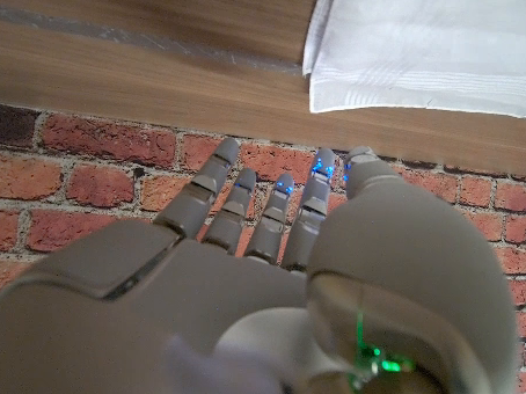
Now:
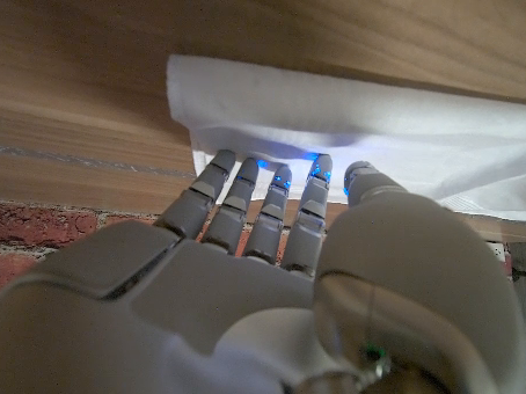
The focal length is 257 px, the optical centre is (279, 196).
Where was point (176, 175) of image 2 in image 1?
[278, 69]
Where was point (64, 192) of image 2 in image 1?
[149, 103]
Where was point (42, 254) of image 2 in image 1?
[130, 169]
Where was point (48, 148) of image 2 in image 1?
[148, 27]
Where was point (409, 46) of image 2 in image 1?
out of view
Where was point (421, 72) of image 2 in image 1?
out of view
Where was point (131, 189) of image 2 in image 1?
[217, 95]
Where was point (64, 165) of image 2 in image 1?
[159, 57]
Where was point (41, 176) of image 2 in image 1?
[132, 78]
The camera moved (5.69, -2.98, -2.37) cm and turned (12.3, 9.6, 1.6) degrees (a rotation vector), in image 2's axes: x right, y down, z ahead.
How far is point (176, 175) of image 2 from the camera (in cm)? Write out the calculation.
Same point in image 1: (278, 69)
Lens distortion: small, but non-square pixels can throw off triangulation
Estimated depth ~ 24.4 cm
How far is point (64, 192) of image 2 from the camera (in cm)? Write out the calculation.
Same point in image 1: (149, 103)
Lens distortion: small, but non-square pixels can throw off triangulation
Estimated depth ~ 32.4 cm
